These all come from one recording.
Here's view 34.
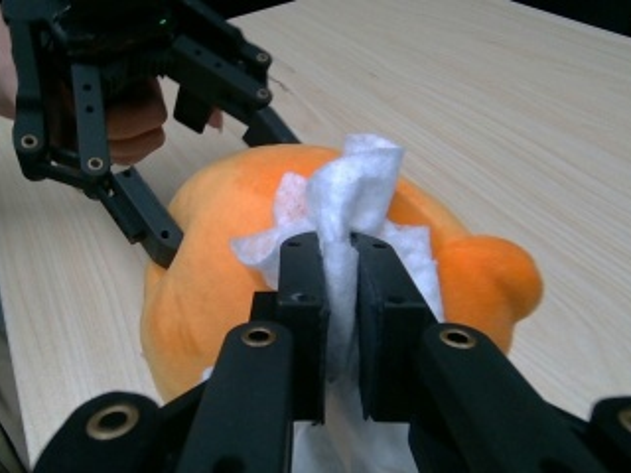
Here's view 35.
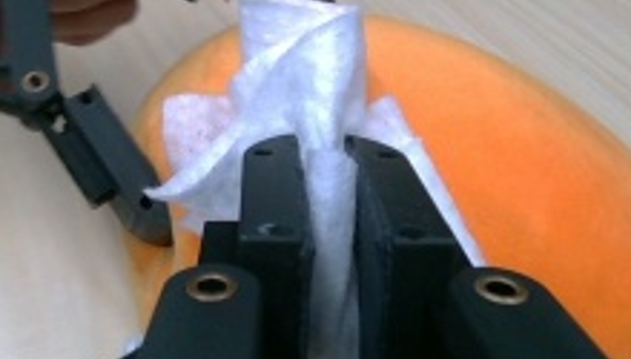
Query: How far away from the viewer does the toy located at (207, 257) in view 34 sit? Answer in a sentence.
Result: It's 0.118 m away.
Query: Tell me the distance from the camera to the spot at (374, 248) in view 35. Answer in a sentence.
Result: It's about 0.079 m away.
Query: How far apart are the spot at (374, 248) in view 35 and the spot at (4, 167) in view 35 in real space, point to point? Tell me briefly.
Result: roughly 0.245 m
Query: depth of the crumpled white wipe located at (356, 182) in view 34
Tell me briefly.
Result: Close to 0.102 m.
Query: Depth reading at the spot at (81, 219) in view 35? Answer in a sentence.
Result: I'd say 0.259 m.
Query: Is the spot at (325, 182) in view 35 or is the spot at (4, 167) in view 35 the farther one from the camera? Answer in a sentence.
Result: The spot at (4, 167) in view 35 is the more distant one.
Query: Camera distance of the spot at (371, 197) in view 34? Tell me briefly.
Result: About 0.109 m from the camera.
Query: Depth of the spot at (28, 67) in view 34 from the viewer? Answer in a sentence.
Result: Its depth is about 0.151 m.
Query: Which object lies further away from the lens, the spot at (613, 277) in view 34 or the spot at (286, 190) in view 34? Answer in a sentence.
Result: I'd go with the spot at (613, 277) in view 34.
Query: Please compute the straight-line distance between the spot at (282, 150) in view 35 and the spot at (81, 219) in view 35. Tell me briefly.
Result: approx 0.193 m
